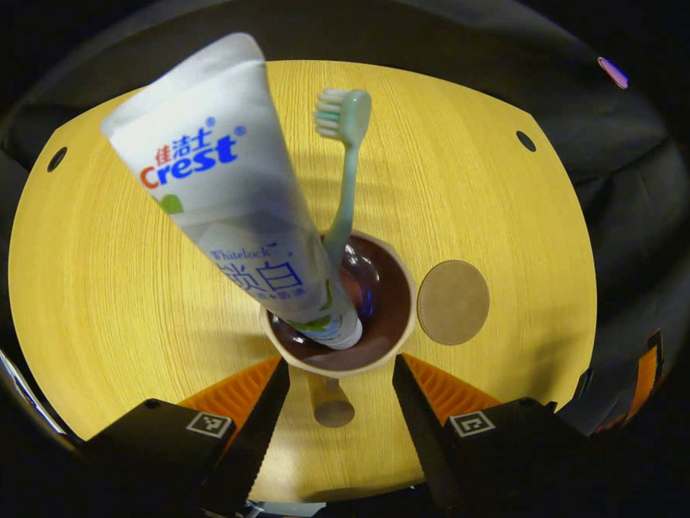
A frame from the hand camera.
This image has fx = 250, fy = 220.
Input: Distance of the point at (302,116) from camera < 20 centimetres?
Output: No
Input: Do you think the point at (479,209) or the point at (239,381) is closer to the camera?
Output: The point at (239,381)
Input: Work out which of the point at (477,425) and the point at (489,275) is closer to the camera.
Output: The point at (477,425)
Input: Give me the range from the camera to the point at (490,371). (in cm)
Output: 26.6 centimetres
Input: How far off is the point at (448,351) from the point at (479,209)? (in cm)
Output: 22.0 centimetres
